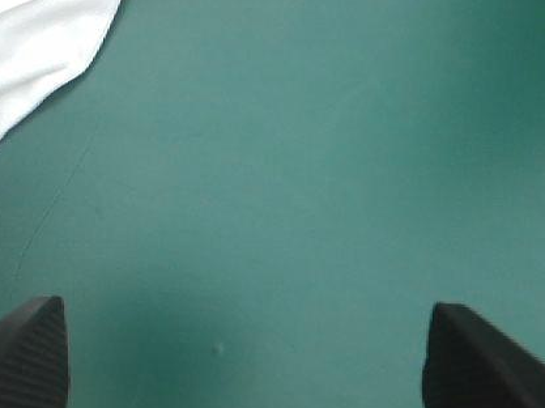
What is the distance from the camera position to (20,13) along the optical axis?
291mm

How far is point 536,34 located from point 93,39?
0.806 ft

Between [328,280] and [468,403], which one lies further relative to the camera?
[328,280]

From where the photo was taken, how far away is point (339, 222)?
1.101 ft

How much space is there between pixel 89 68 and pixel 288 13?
0.363ft

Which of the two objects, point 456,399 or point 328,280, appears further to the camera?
point 328,280

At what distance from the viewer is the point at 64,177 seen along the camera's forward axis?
0.313m

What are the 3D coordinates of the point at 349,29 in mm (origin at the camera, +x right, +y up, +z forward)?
(42, 96, 354)

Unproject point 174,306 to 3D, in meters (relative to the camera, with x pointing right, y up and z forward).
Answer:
(-0.048, -0.050, 0.314)

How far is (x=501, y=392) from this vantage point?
9.4 centimetres

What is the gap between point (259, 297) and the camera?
32.3 cm

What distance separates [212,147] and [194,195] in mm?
27

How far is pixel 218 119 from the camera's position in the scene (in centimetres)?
33.2

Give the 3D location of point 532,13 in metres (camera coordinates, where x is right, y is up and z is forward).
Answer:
(0.148, 0.109, 0.374)

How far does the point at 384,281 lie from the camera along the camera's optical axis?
0.335 metres

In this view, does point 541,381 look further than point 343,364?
No

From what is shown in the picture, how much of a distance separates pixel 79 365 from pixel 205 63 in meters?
0.163

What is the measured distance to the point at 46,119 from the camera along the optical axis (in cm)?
31.5

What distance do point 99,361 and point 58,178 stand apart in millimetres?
90

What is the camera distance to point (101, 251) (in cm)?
31.1

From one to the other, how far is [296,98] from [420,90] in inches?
2.73
